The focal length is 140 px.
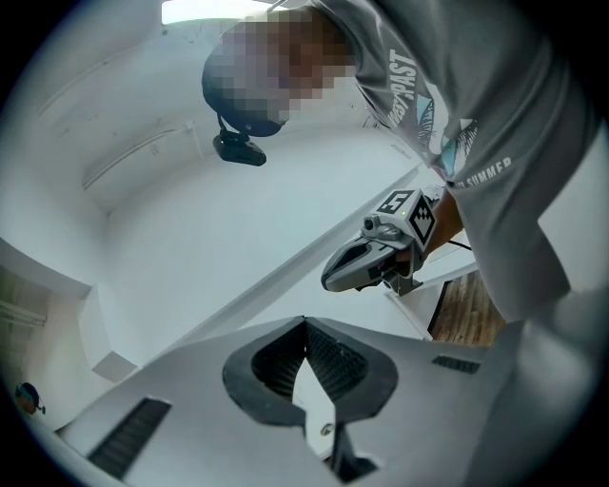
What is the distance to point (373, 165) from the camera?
1917 millimetres

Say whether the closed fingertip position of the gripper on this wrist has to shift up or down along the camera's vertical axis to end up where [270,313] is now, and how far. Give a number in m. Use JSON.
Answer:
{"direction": "down", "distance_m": 0.432}

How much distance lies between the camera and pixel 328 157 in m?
1.74

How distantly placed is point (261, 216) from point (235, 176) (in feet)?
1.95

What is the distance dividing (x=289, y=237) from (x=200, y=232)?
679 mm

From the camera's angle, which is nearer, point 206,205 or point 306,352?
point 306,352

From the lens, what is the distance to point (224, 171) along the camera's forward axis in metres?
1.27

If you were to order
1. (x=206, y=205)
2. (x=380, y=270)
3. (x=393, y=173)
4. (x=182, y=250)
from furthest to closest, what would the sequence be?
(x=393, y=173) → (x=206, y=205) → (x=182, y=250) → (x=380, y=270)

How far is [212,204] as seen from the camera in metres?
1.06

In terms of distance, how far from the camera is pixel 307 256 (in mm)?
1190

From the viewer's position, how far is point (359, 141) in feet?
7.58

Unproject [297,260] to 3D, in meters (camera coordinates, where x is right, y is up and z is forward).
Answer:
(-0.065, -0.128, 1.154)

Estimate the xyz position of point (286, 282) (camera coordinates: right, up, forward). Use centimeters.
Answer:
(-14.0, -29.3, 105.8)

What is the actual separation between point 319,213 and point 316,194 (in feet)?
0.78

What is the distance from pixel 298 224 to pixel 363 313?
0.88 m

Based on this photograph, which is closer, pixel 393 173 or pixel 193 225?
pixel 193 225

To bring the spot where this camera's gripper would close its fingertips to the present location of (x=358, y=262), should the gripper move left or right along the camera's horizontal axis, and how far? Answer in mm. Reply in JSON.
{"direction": "right", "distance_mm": 65}

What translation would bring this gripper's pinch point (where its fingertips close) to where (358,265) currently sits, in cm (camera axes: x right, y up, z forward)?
(6.3, 2.5, 7.5)

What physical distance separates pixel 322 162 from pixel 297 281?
1456 millimetres

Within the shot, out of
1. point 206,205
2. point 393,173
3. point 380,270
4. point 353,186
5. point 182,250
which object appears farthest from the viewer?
point 393,173

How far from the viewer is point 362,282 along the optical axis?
0.19 m

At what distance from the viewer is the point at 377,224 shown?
0.699 ft

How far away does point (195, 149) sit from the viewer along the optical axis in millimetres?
1182

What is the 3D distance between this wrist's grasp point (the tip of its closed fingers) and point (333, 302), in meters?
1.03

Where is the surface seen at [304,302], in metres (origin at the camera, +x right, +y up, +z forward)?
(-0.003, -0.431, 1.010)

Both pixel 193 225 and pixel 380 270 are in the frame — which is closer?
pixel 380 270

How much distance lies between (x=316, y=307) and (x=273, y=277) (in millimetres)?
392
